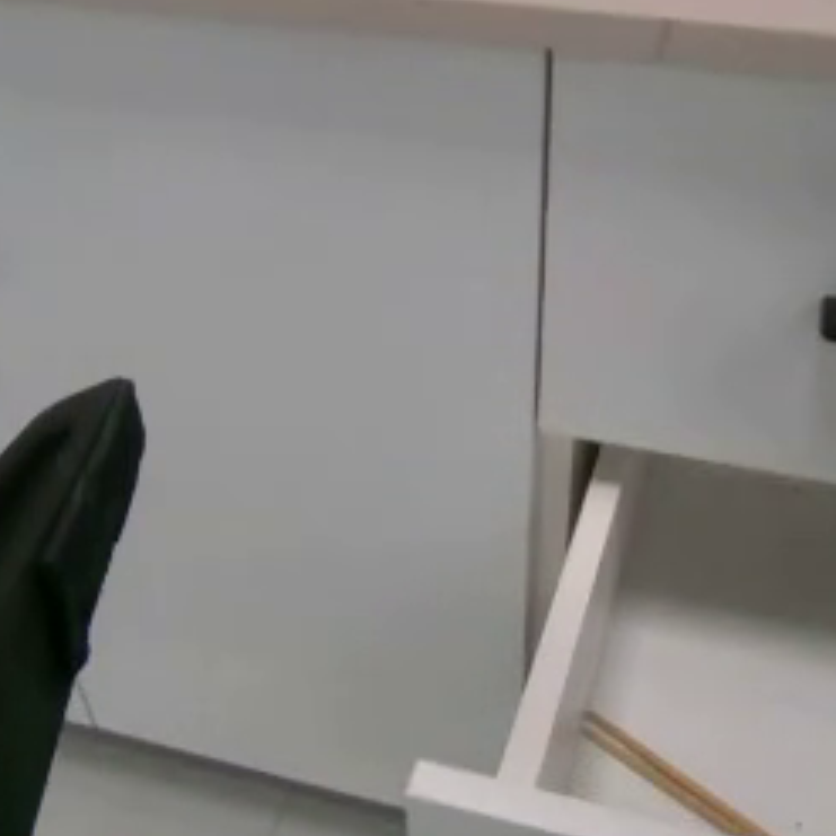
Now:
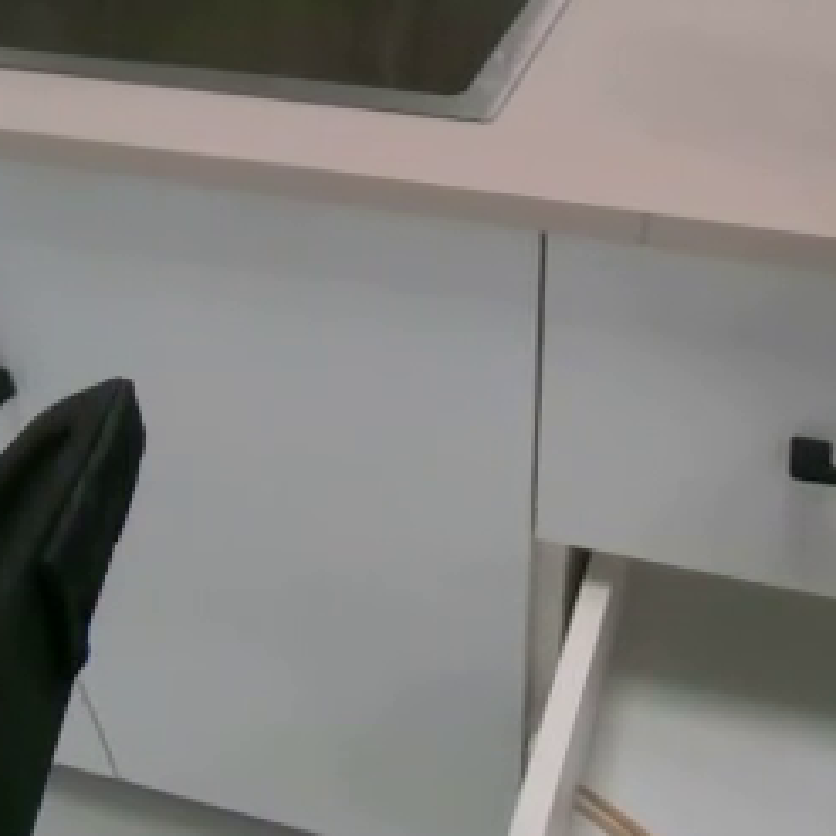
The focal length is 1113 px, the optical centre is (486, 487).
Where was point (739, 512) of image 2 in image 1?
[764, 388]
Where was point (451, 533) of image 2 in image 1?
[448, 425]
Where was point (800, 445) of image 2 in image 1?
[832, 304]
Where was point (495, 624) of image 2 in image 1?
[496, 531]
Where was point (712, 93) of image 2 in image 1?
out of view
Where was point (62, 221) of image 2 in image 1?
[19, 68]
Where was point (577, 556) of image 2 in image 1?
[584, 451]
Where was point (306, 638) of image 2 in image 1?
[291, 555]
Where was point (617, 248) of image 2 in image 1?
[631, 71]
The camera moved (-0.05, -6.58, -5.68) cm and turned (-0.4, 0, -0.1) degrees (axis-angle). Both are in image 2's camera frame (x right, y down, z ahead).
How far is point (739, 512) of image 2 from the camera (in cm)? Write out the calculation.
In image 1: (764, 388)
Lens distortion: small
Corrected for the turn = (764, 388) rotated by (0.4, 0, 0.1) degrees = (764, 381)
Parallax in y = 381 - 512 = -131 px
Pixels from centre = 381 - 487 = -106 px
Depth = (focal length · move down - pixels from centre · move ahead) / parallax = (1113 · (-6.58) - (-106) · (-5.68)) / (-131) = (-7323.54 - 602.08) / (-131) = -7925.62 / (-131) = 60.5 cm
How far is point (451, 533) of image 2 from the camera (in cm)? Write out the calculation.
In image 1: (448, 425)
Lens distortion: small
Corrected for the turn = (448, 425) rotated by (0.4, 0, 0.1) degrees = (448, 417)
Parallax in y = 417 - 533 = -116 px
Pixels from centre = 417 - 487 = -70 px
Depth = (focal length · move down - pixels from centre · move ahead) / parallax = (1113 · (-6.58) - (-70) · (-5.68)) / (-116) = (-7323.54 - 397.6) / (-116) = -7721.14 / (-116) = 66.6 cm
